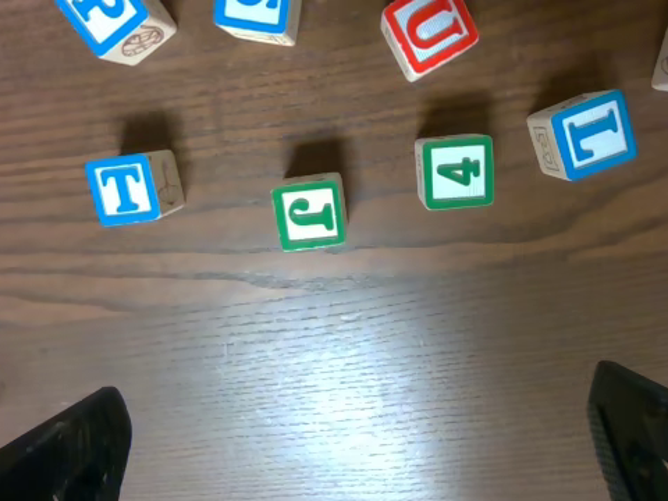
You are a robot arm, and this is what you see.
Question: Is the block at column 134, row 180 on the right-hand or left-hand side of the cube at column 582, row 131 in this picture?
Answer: left

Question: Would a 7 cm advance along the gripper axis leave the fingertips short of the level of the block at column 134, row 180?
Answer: yes

